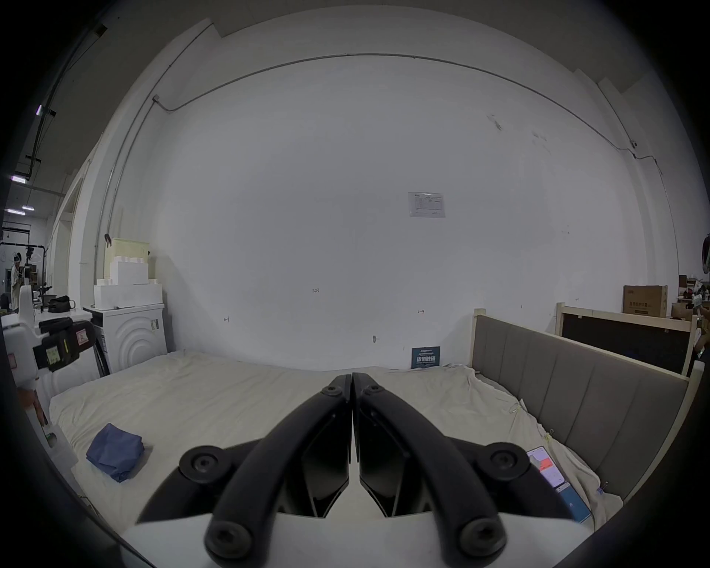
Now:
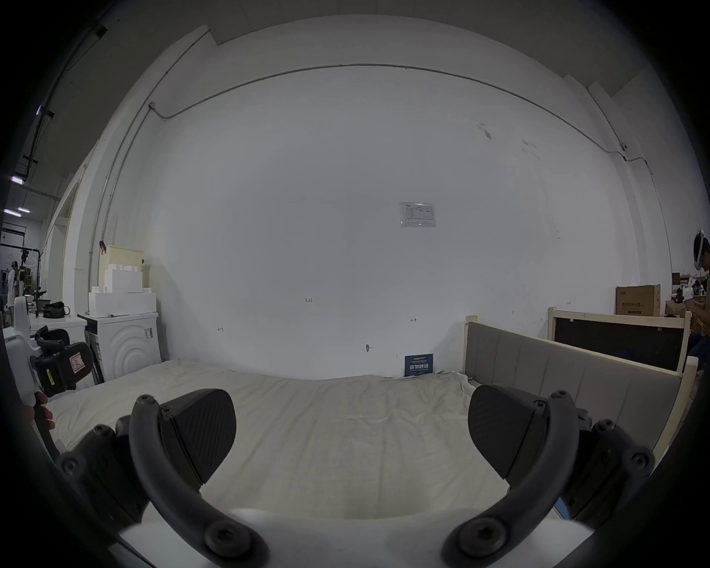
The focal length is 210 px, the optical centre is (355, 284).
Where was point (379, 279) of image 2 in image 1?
[387, 269]
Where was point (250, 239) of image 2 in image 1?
[257, 229]
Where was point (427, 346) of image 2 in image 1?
[434, 339]
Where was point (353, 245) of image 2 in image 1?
[361, 235]
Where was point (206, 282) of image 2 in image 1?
[212, 273]
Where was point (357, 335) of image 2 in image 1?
[364, 326]
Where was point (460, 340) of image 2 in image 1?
[467, 333]
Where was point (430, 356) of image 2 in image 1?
[438, 349]
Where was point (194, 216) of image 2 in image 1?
[200, 207]
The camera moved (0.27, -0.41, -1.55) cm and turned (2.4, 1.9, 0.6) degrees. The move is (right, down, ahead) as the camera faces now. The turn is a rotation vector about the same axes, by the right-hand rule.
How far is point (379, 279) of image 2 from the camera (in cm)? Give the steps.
Match in image 1: (387, 269)
Lens distortion: small
Without the rotation = (387, 269) rotated by (-2.4, -1.9, -0.6) degrees = (380, 278)
Shift in x = 380 - 379 = 1 px, too small to triangulate
Depth by eye ~ 120.6 cm
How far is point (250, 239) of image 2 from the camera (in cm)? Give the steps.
Match in image 1: (257, 229)
Lens distortion: too large to triangulate
Depth by eye ~ 123.3 cm
